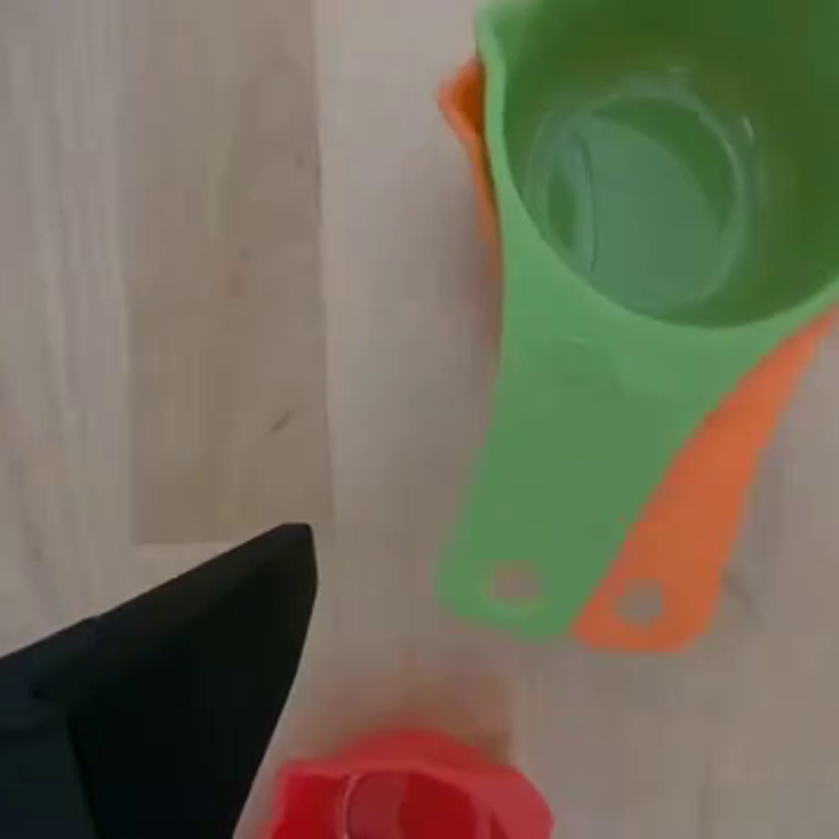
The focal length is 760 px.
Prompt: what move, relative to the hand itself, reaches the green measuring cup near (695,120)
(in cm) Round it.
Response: 3 centimetres right, 6 centimetres up and 9 centimetres forward from the fingertips.

